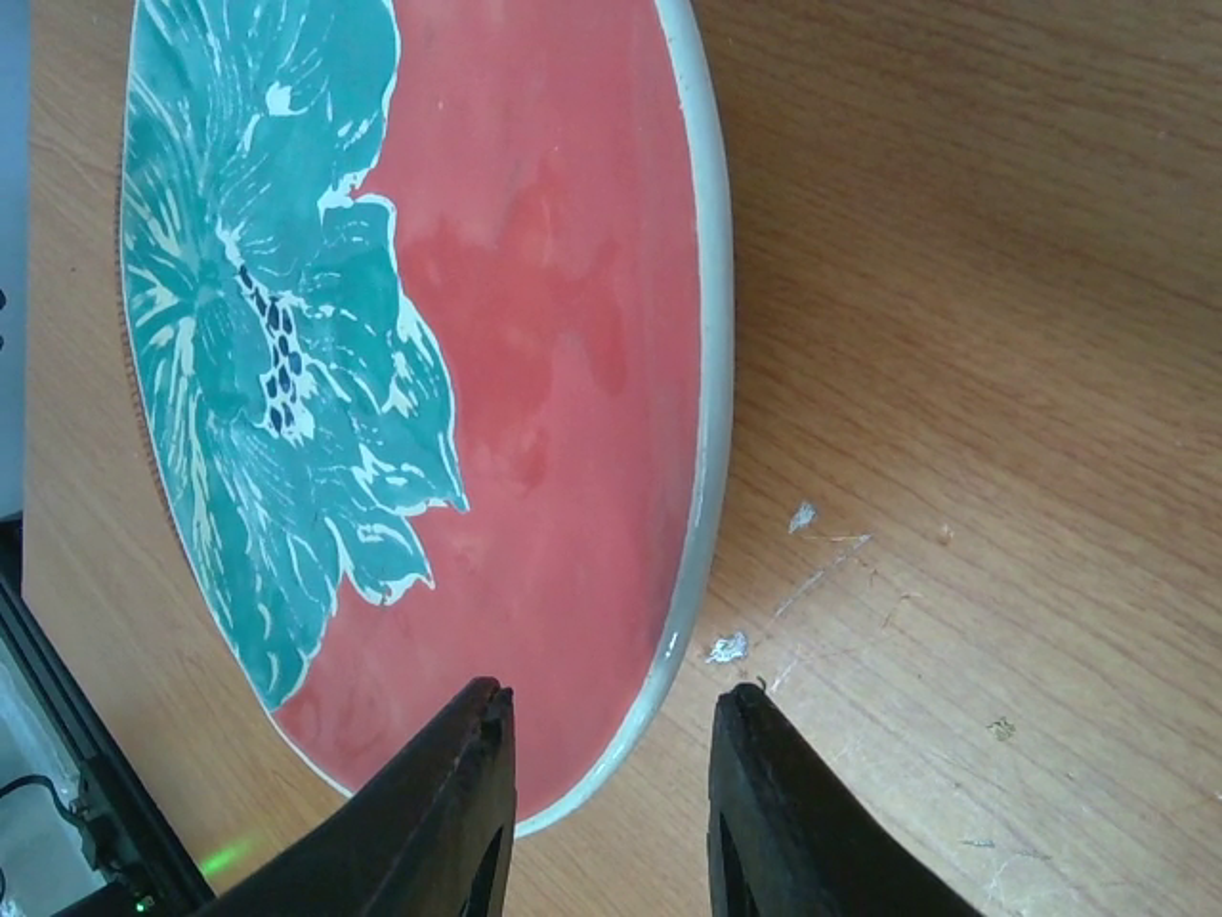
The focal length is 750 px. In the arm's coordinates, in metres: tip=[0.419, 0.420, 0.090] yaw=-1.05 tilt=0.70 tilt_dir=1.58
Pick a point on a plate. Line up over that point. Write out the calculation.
Plate: at (384, 434)
Spot straight below the gripper: (841, 561)
Offset right in the picture ≈ -0.090 m
Offset up in the picture ≈ 0.025 m
Picture right, in the arm's axes = (cos(yaw), sin(yaw)) = (cos(-1.05), sin(-1.05)) = (0.498, -0.867)
Picture up, in the arm's axes = (-sin(yaw), cos(yaw)) = (0.867, 0.498)
Move = offset right × picture right + offset up × picture up = -0.090 × (0.498, -0.867) + 0.025 × (0.867, 0.498) = (-0.023, 0.090) m
Target = tip + move = (0.419, 0.420) + (-0.023, 0.090) = (0.396, 0.510) m
Length of the move = √((-0.023)² + 0.090²) = 0.093 m
Lined up before the move (within 0.02 m)? 0.093 ≥ 0.02, so no
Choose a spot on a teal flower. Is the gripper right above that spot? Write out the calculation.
Teal flower: at (294, 381)
Spot straight below the gripper: (841, 561)
Offset right in the picture ≈ -0.126 m
Offset up in the picture ≈ 0.037 m
Picture right, in the arm's axes = (cos(yaw), sin(yaw)) = (cos(-1.05), sin(-1.05)) = (0.498, -0.867)
Picture up, in the arm's axes = (-sin(yaw), cos(yaw)) = (0.867, 0.498)
Move = offset right × picture right + offset up × picture up = -0.126 × (0.498, -0.867) + 0.037 × (0.867, 0.498) = (-0.031, 0.128) m
Target = tip + move = (0.419, 0.420) + (-0.031, 0.128) = (0.388, 0.548) m
Length of the move = √((-0.031)² + 0.128²) = 0.132 m
Lined up (within 0.02 m)? 0.132 ≥ 0.02, so no
